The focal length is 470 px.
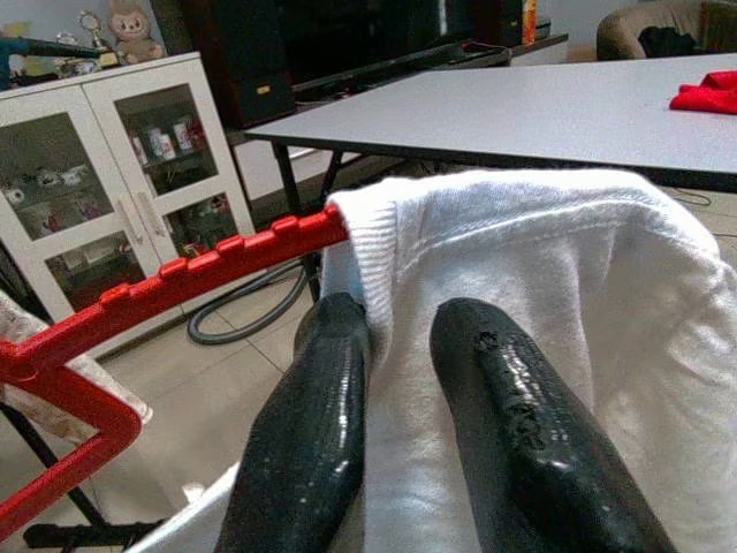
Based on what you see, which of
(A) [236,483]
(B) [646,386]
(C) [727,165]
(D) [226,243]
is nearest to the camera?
(A) [236,483]

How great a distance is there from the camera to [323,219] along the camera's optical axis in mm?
90

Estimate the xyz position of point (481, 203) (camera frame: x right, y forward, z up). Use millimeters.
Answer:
(26, 103, 15)

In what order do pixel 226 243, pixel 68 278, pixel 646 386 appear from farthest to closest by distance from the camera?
pixel 68 278 → pixel 646 386 → pixel 226 243

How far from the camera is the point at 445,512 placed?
11.7 centimetres

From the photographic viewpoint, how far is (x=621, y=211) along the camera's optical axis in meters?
0.109

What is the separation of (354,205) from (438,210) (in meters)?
0.020

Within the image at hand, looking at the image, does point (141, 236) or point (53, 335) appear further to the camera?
point (141, 236)

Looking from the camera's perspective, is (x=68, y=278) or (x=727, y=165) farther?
(x=68, y=278)

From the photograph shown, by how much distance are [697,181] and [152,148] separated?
1.396 meters

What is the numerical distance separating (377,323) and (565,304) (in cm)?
5.3

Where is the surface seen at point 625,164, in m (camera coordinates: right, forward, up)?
(0.295, 0.523, 0.122)

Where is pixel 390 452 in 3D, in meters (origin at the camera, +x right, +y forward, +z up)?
(0.006, 0.112, -0.044)

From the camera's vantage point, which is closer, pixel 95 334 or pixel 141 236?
pixel 95 334

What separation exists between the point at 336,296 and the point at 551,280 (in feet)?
0.180

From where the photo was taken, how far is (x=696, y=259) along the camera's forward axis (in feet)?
0.360

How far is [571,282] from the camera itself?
114mm

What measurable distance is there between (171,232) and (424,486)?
61.54 inches

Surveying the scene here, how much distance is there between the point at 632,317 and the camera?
0.122 meters

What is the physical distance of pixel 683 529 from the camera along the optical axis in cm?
12.5

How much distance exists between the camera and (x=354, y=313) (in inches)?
3.38

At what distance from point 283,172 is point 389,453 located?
1.020 meters

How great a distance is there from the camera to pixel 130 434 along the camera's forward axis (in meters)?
0.157
